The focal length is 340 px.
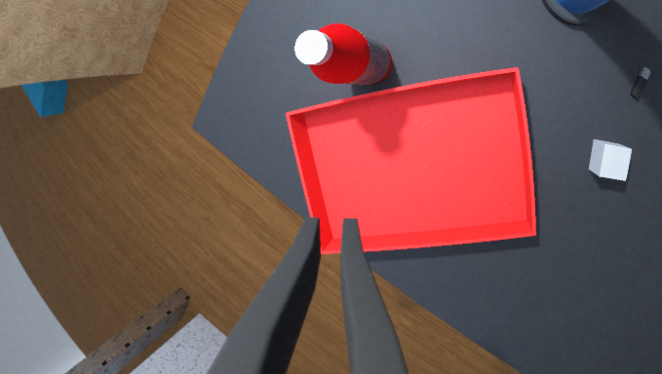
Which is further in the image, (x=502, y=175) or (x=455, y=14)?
(x=502, y=175)

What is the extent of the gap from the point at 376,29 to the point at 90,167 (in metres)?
2.236

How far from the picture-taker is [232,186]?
1.457 m

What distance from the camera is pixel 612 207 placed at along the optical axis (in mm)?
363

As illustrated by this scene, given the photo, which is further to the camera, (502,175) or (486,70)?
(502,175)

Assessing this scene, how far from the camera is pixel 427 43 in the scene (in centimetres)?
40.7

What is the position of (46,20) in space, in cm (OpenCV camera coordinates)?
(-106.5, -60.9, 84.9)

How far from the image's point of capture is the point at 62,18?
0.908m

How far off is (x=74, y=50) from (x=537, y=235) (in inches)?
63.99

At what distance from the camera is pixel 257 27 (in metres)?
0.487

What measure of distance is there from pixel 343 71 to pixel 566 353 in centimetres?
57.2

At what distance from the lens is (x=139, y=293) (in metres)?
2.052

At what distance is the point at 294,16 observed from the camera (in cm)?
46.1

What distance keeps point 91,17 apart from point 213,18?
533mm

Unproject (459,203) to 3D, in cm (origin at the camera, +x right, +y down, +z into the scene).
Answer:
(17.7, 2.2, 44.6)

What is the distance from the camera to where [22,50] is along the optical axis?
82.8cm
